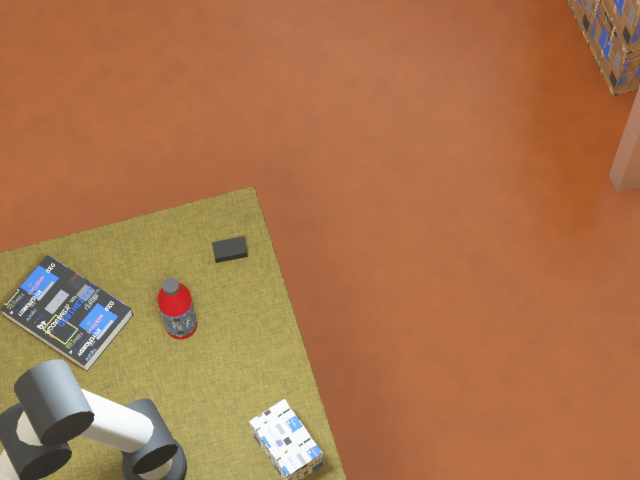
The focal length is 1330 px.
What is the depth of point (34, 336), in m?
2.59
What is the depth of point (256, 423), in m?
2.42
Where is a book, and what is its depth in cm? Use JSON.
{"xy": [67, 312], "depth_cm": 257.8}
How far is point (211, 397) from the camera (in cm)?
252.3
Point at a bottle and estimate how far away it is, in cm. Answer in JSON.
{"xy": [177, 309], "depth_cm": 246.6}
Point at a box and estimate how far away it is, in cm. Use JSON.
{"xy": [286, 442], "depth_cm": 240.6}
